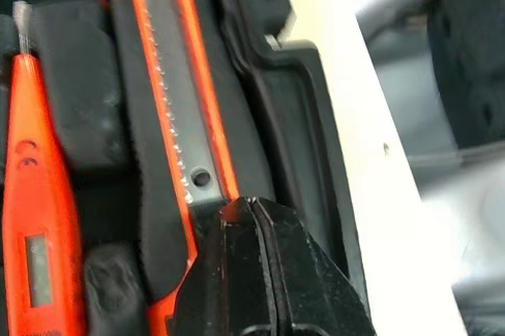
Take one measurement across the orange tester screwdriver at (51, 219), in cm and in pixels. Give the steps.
Actual span ≈ 1.7 cm
Opposite edges: (3, 222), (78, 218)
Span in pixels = sqrt((78 - 3)^2 + (222 - 218)^2) = 75 px
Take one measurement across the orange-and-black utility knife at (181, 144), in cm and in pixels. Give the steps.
Actual span ≈ 3.1 cm
Opposite edges: (136, 150), (257, 135)
Span in pixels = sqrt((257 - 136)^2 + (150 - 135)^2) = 122 px
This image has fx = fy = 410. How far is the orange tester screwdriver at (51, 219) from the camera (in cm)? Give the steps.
Distance from the camera = focal length * actual span / span in pixels = 410 * 1.7 / 75 = 9.3 cm
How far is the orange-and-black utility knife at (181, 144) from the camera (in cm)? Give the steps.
Distance from the camera = focal length * actual span / span in pixels = 410 * 3.1 / 122 = 10.4 cm
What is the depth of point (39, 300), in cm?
9.1
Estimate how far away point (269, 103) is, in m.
0.11
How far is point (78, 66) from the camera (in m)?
0.11
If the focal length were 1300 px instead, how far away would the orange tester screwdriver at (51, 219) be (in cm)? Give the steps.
Distance from the camera = focal length * actual span / span in pixels = 1300 * 1.7 / 75 = 29.5 cm
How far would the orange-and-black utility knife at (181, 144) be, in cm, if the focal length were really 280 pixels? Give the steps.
Distance from the camera = focal length * actual span / span in pixels = 280 * 3.1 / 122 = 7.1 cm
